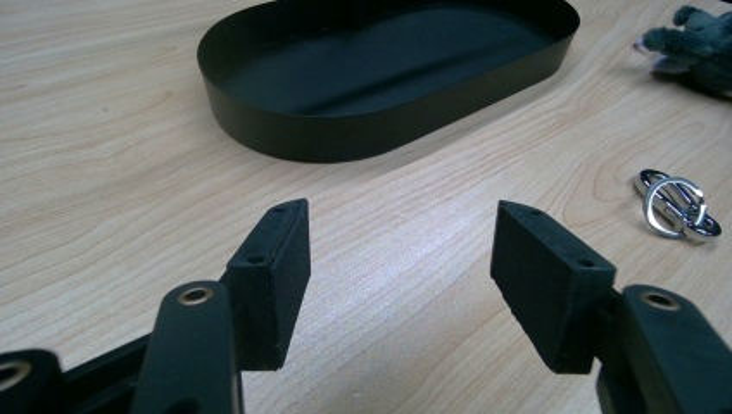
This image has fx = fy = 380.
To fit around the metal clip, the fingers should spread 3.2 cm.
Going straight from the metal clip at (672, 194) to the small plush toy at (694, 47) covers 15.3 cm.
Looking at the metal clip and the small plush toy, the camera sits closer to the metal clip.
